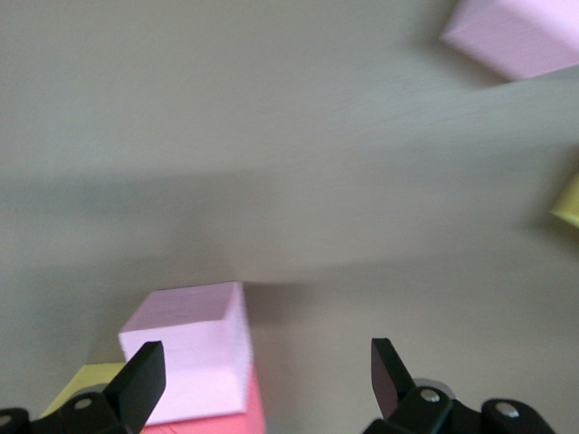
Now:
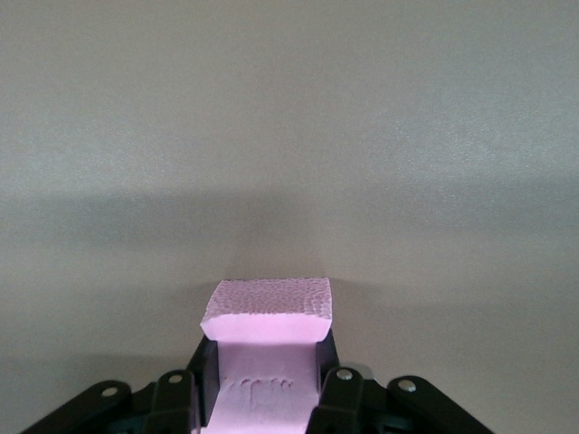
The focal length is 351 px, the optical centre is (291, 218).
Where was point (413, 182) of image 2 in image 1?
[300, 97]
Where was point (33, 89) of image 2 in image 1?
out of view
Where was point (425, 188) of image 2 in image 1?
[310, 102]
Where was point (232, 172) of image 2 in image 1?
[143, 95]
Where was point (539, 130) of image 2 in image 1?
[401, 48]
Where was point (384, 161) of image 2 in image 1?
[273, 80]
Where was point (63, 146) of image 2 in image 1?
out of view
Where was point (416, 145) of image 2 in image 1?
[300, 64]
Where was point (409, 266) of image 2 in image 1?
[301, 170]
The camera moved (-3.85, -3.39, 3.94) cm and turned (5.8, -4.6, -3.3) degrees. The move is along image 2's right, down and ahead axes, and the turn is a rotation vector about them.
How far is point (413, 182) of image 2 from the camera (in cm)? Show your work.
Match in image 1: (300, 97)
Lens distortion: small
Corrected for the turn = (300, 97) rotated by (-5.8, 4.6, 3.3) degrees = (333, 136)
Shift in x = 333 - 413 = -80 px
Pixels from centre = 333 - 291 = 42 px
Depth = (focal length × move right - pixels from centre × move ahead) / shift = (351 × (-3.85) - 42 × 3.94) / (-80) = (-1351.35 - 165.48) / (-80) = -1516.83 / (-80) = 19.0 cm
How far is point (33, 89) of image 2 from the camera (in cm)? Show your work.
Match in image 1: out of view, so can't triangulate
Estimated depth ≈ 19.4 cm
